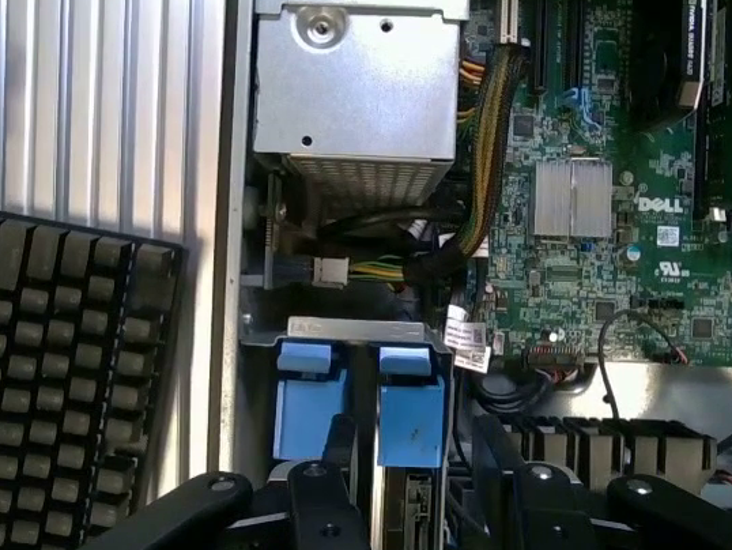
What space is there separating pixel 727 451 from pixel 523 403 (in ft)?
0.437

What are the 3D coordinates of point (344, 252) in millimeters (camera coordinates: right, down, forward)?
(-10, -11, 259)

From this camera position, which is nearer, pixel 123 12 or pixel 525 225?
pixel 525 225

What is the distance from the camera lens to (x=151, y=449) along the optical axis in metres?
0.326

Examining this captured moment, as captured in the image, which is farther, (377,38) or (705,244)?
(705,244)

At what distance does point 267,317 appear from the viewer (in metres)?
0.204

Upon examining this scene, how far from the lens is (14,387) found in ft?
1.009

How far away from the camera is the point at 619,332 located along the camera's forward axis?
0.311 m

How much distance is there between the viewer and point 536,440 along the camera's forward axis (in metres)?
0.241

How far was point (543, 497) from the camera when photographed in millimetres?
96

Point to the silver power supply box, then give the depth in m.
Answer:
(358, 56), 0.165 m

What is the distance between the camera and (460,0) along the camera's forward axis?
16.3 cm

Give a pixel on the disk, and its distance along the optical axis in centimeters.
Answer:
(411, 417), 17.5 centimeters

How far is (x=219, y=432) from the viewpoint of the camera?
0.535 ft

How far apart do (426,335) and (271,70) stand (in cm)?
9.9

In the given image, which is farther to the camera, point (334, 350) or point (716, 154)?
point (716, 154)

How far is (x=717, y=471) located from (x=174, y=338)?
330 mm

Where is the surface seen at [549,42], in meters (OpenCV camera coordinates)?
(0.107, -0.136, 0.307)

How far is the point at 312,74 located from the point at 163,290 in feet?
0.635
